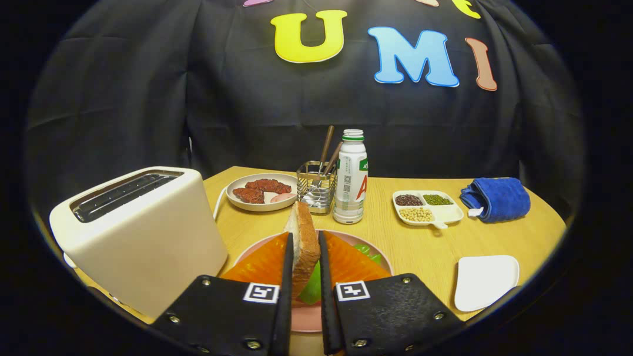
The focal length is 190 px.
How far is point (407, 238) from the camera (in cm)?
26.6
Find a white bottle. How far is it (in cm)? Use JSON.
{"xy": [350, 177], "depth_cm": 32.0}
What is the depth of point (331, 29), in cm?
58.6
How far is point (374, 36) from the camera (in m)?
0.557
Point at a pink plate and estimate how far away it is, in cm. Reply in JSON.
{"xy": [377, 256], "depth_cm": 19.5}
